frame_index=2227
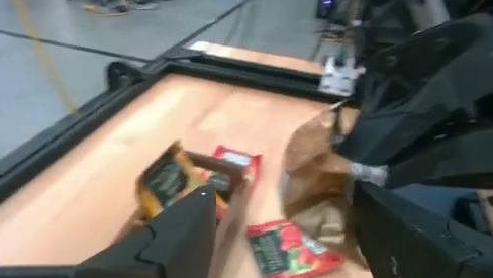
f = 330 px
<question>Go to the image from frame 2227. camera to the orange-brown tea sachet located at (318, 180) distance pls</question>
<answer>12.2cm from the camera.</answer>
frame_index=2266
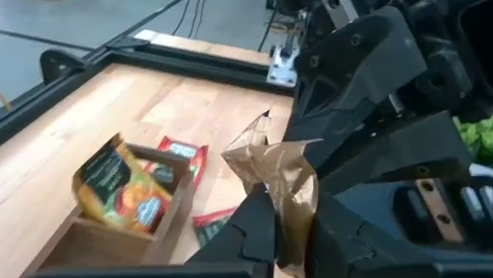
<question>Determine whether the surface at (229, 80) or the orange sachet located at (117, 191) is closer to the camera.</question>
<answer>The orange sachet located at (117, 191).</answer>
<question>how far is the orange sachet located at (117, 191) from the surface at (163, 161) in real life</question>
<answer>Roughly 5.0cm.</answer>
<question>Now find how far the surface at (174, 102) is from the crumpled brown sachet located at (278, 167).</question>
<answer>It's about 42.9cm.</answer>
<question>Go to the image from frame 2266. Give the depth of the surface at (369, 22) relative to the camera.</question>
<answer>I'd estimate 12.8cm.</answer>
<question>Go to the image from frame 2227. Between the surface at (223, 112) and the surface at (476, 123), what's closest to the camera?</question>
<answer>The surface at (476, 123), it seems.</answer>
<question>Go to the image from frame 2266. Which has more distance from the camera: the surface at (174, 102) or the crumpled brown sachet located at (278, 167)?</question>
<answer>The surface at (174, 102) is further away.</answer>
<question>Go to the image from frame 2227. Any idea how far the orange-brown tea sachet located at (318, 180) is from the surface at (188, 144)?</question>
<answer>It comes to 32.8cm.</answer>
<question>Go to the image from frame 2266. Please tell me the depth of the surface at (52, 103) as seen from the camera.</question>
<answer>Roughly 44.8cm.</answer>
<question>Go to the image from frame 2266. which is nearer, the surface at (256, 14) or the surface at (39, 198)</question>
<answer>Looks like the surface at (39, 198).</answer>
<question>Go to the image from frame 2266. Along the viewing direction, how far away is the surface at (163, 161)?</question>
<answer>It's roughly 30.5cm from the lens.</answer>
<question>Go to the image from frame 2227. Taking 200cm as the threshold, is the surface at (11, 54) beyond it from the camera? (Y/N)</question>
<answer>Y</answer>
